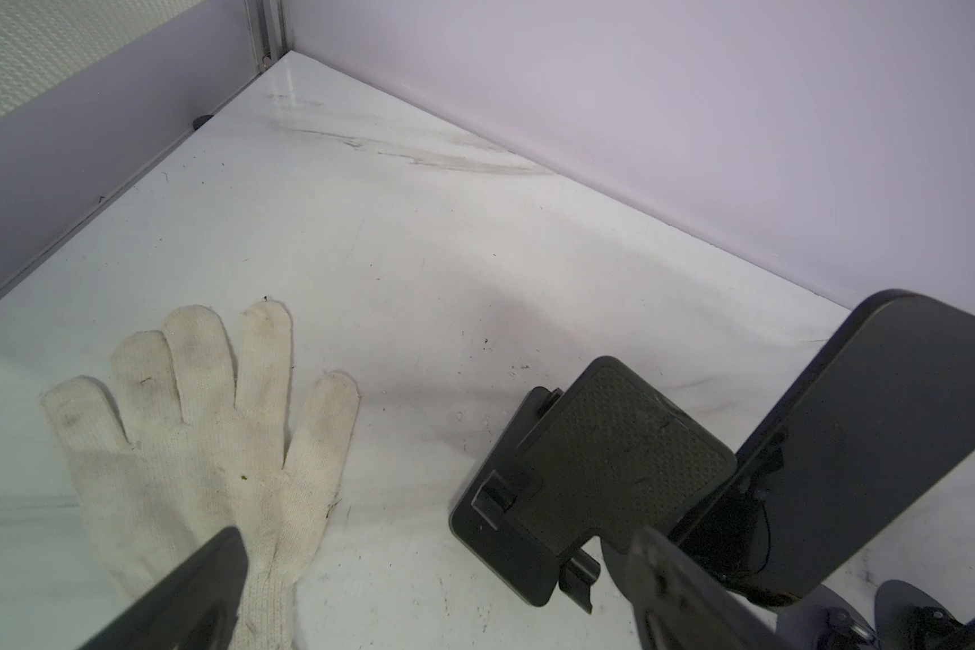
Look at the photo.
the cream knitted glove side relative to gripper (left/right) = Left.
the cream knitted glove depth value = 21.1 cm.
